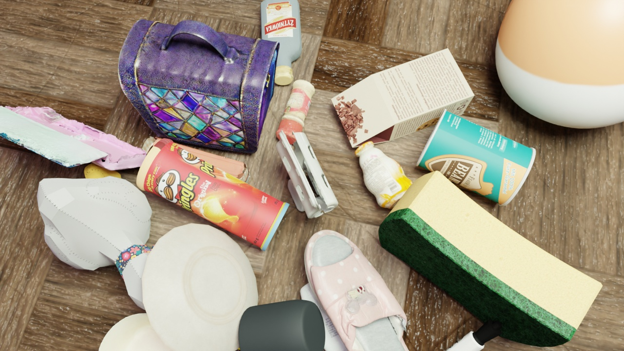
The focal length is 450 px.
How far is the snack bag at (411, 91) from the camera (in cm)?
74.6
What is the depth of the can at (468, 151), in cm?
69.5
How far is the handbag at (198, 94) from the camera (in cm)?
67.6
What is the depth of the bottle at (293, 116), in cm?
76.1
